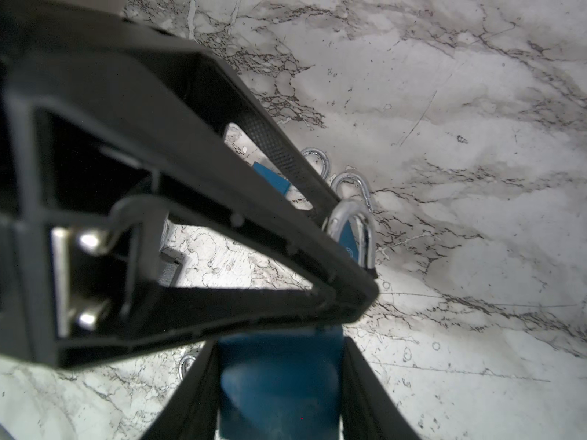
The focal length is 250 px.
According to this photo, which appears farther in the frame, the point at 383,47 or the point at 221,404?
the point at 383,47

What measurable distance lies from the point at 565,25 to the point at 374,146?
17.5 cm

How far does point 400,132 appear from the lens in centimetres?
21.0

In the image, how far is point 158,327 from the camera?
0.061 metres

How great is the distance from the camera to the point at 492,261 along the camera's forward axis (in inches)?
7.64

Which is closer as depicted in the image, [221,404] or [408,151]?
[221,404]

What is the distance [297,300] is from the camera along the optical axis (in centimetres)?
7.2

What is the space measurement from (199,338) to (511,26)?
30.9 cm

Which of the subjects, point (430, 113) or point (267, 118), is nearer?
point (267, 118)

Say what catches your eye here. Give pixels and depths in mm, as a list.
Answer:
- blue padlock (280, 366): 81 mm

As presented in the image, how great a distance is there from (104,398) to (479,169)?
373 millimetres

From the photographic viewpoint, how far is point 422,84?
21.1cm

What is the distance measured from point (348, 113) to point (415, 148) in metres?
0.063

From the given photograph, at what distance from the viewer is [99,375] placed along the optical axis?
225mm

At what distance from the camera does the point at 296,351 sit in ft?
0.268

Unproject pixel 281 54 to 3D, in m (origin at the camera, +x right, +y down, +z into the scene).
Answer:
(-0.012, -0.149, 0.230)

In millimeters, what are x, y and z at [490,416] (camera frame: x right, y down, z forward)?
(140, 131, 186)

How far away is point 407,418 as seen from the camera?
0.630ft
